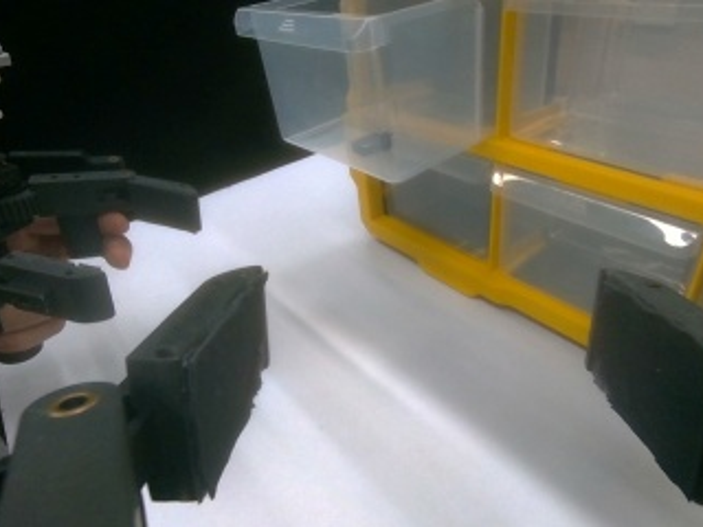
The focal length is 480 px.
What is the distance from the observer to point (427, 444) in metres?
0.254

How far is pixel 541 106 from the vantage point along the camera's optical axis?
0.825ft

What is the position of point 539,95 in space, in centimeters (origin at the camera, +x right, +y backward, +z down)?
(10.1, -25.0, -9.0)

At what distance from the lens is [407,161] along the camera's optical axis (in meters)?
0.244

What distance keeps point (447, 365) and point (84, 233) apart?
22.6 cm

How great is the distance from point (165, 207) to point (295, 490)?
163mm

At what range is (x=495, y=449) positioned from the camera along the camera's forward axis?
24.6 cm

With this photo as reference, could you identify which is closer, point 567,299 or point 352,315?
point 567,299

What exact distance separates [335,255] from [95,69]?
0.594 meters

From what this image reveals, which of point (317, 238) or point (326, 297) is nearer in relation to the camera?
point (326, 297)

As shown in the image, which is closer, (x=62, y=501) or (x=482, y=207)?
(x=62, y=501)

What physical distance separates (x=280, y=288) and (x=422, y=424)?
0.171 m

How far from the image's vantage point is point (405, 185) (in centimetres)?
38.5

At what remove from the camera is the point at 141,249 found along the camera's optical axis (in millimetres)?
468

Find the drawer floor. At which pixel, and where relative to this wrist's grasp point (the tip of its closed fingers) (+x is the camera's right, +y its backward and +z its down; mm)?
(400, 161), offset (9, -130, -58)

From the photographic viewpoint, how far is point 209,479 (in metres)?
0.072

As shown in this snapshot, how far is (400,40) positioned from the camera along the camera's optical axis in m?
0.208

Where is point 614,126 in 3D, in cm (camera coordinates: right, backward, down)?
(13.0, -22.7, -6.8)
